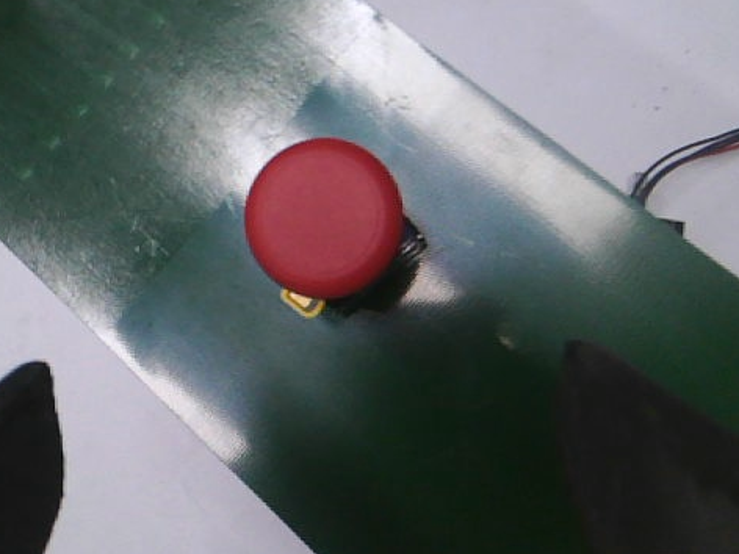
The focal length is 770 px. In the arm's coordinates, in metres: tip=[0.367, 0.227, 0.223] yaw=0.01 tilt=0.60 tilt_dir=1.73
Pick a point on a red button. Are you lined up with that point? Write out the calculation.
Red button: pixel (324, 205)
Spot straight below the gripper: (359, 398)
Error right in the image: about -0.002 m
Error up in the image: about 0.042 m
Image right, in the arm's axes = (cos(yaw), sin(yaw)) = (cos(0.01), sin(0.01)) = (1.000, 0.010)
Image up, in the arm's axes = (-sin(yaw), cos(yaw)) = (-0.010, 1.000)
Move = error right * image right + error up * image up = -0.002 * (1.000, 0.010) + 0.042 * (-0.010, 1.000) = (-0.002, 0.042) m
New position = tip + move = (0.367, 0.227) + (-0.002, 0.042) = (0.365, 0.269) m
Distance to move = sqrt((-0.002)^2 + 0.042^2) = 0.042 m
Lined up (within 0.02 m)? 0.042 >= 0.02, so no
